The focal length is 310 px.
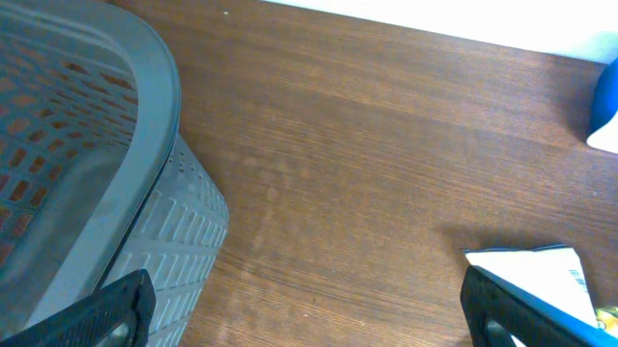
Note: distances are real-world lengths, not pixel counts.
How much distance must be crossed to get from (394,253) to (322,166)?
0.487 feet

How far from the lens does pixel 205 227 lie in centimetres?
29.7

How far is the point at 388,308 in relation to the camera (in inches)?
14.70

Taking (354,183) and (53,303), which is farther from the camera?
(354,183)

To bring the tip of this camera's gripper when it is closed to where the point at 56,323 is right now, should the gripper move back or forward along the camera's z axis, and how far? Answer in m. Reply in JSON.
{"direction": "back", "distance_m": 0.032}

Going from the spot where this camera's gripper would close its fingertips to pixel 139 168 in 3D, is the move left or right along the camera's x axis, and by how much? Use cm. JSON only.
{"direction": "left", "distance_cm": 7.4}

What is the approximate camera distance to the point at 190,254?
282 mm

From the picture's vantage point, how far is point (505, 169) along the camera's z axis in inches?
16.45

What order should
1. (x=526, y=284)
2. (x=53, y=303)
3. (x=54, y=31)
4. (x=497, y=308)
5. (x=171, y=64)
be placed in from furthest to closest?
(x=526, y=284), (x=54, y=31), (x=171, y=64), (x=53, y=303), (x=497, y=308)

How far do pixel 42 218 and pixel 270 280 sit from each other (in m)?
0.295

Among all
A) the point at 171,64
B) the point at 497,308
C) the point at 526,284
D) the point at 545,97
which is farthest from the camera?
the point at 545,97

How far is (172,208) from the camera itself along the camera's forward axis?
0.692ft

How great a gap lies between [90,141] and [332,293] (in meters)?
0.362

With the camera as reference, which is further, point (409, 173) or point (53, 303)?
point (409, 173)

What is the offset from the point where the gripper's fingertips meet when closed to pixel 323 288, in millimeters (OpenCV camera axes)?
(17, 107, 289)

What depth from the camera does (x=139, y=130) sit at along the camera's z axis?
0.464ft

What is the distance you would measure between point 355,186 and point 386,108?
128 mm

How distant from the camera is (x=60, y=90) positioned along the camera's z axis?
0.268m

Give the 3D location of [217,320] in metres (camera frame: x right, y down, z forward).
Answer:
(-0.113, 0.178, 0.380)

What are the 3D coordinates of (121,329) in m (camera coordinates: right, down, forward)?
(-0.050, 0.041, 0.082)

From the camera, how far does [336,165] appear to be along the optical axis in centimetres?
43.3

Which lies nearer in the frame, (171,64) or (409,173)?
(171,64)

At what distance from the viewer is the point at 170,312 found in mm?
277

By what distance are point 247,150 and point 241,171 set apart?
0.102ft

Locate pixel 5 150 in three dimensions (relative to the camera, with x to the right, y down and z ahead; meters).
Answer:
(-0.322, -0.025, 0.328)

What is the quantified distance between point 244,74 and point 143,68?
35.4 cm

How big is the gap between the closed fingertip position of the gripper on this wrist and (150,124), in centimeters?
10.3
